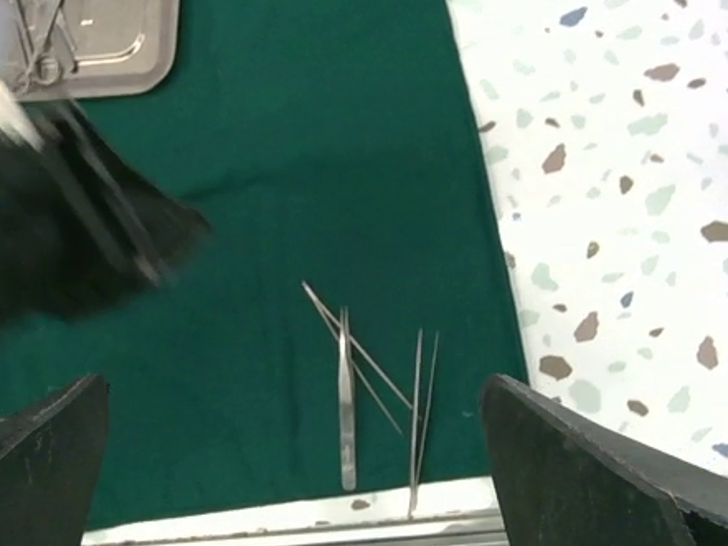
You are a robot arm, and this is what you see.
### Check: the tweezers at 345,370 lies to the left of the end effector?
no

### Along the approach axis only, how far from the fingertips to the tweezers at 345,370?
The tweezers at 345,370 is 18.6 cm ahead.

